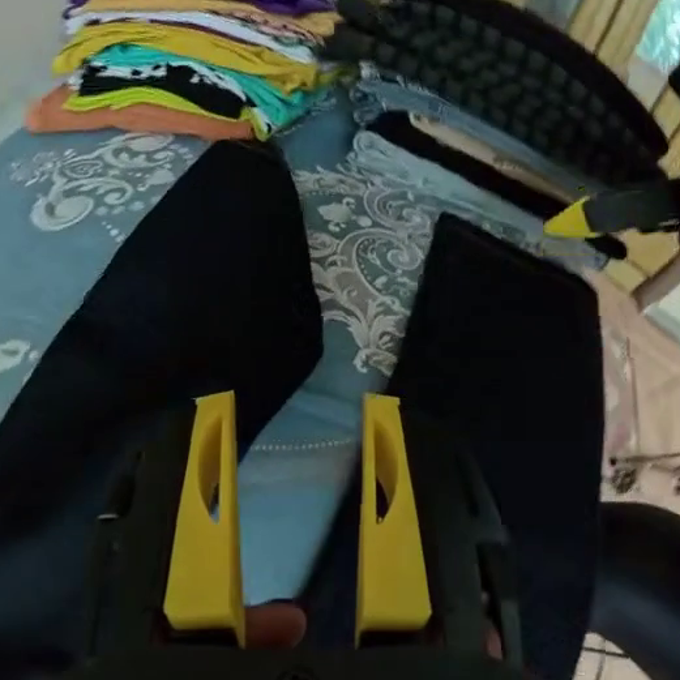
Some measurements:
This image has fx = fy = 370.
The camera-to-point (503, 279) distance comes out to 43 centimetres.
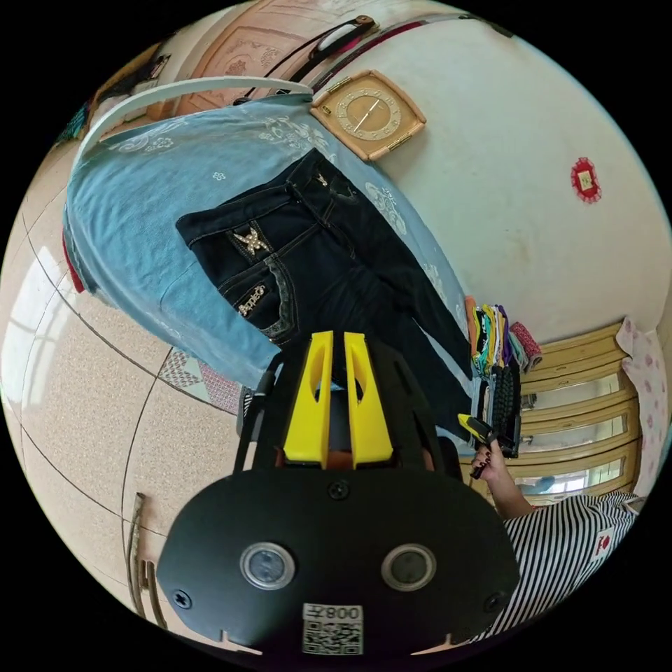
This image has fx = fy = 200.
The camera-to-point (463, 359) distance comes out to 89 centimetres.
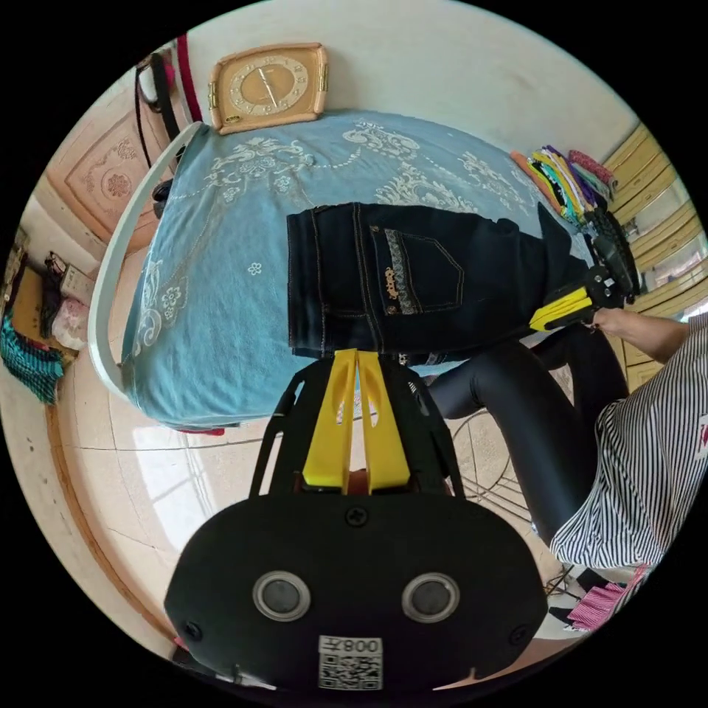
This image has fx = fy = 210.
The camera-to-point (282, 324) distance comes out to 29 centimetres.
